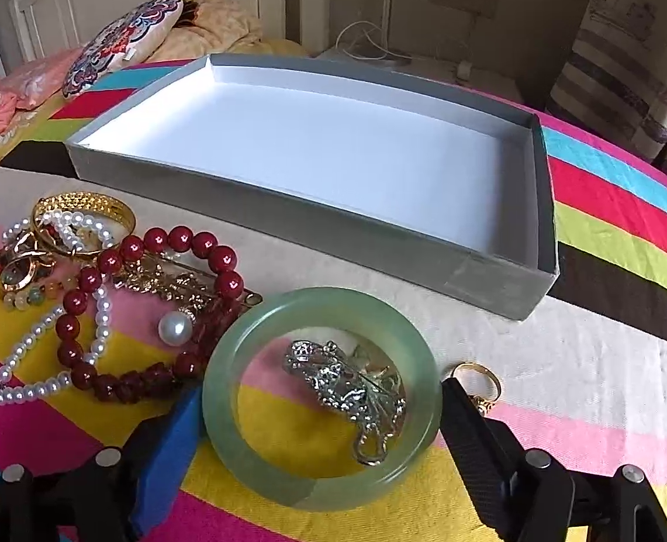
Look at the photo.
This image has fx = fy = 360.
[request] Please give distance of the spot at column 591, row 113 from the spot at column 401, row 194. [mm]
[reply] 617
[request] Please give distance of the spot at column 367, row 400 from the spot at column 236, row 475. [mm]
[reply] 47
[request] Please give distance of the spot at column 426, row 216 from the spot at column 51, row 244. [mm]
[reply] 190
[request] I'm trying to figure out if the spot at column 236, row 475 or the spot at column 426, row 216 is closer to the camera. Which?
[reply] spot at column 236, row 475
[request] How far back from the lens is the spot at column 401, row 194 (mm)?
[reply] 193
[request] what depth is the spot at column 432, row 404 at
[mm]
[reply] 103
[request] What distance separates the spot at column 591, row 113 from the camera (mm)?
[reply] 509
